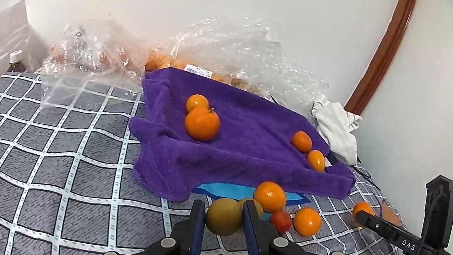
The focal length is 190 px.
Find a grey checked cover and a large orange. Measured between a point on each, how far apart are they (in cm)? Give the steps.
Grey checked cover: pixel (75, 185), depth ≈ 12.0 cm
Large orange: pixel (269, 193), depth ≈ 18.8 cm
Difference in the image plane ≈ 16.5 cm
Depth difference = 18.8 − 12.0 = 6.8 cm
Total distance = √(difference in the image plane² + depth difference²) = √(16.5² + 6.8²) = 17.8 cm
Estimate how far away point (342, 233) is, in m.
0.220
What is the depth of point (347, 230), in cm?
23.2
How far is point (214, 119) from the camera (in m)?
0.224
